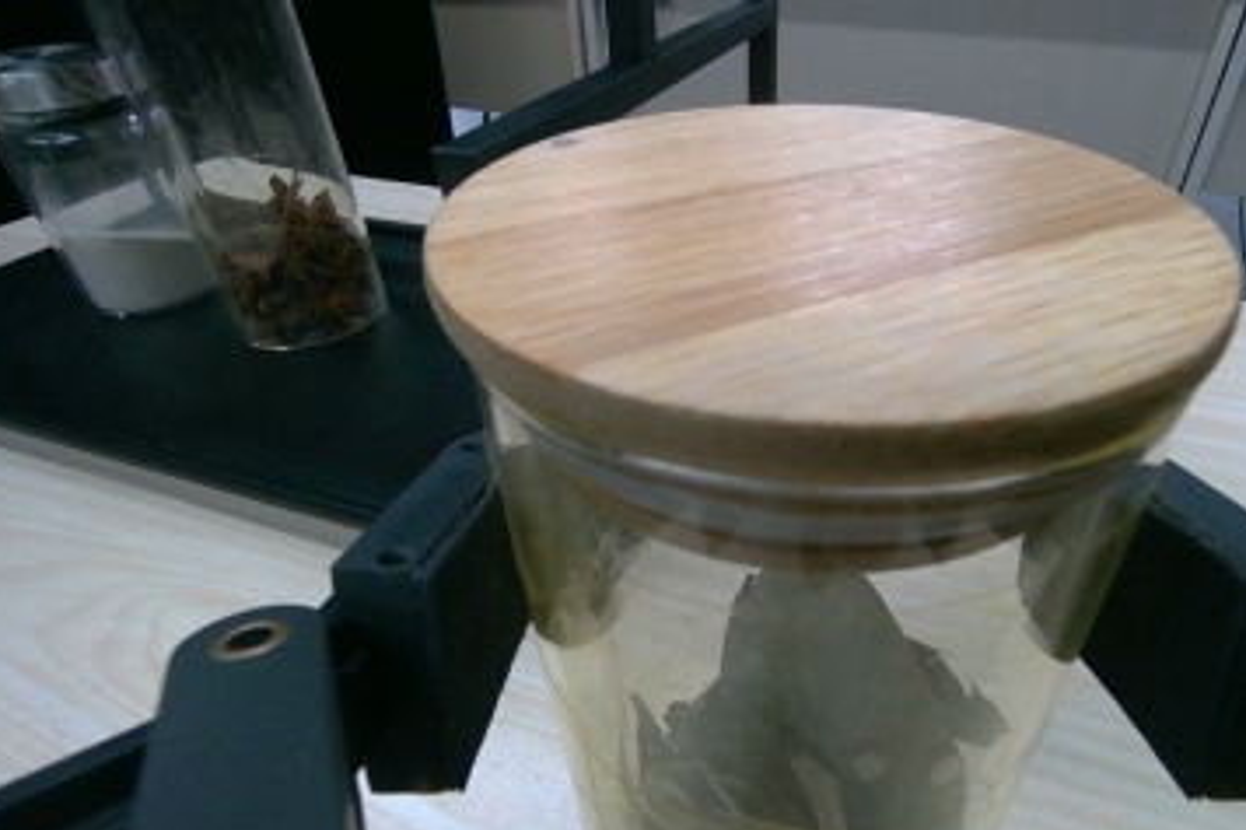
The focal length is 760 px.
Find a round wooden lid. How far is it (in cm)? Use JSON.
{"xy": [789, 292], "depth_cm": 4.8}
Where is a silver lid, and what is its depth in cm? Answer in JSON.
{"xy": [36, 78], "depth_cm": 29.9}
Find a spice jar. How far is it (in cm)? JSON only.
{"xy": [838, 327], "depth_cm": 4.5}
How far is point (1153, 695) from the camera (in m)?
0.077
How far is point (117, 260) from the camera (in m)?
0.342
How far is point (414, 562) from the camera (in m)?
0.061
